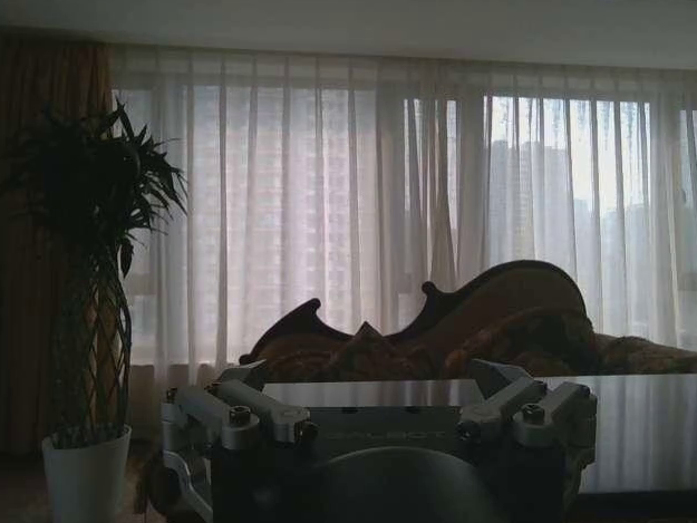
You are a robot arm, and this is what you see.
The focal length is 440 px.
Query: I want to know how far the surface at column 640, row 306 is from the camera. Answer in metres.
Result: approximately 2.79 metres
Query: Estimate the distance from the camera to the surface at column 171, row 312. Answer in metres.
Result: approximately 2.52 metres
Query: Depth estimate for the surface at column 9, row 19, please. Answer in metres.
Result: approximately 2.14 metres
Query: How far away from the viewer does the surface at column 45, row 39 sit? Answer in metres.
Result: approximately 2.34 metres
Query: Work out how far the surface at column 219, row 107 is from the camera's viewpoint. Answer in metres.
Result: approximately 2.57 metres
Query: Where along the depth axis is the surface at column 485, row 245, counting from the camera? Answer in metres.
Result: approximately 2.74 metres
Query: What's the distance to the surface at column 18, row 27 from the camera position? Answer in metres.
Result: approximately 2.22 metres
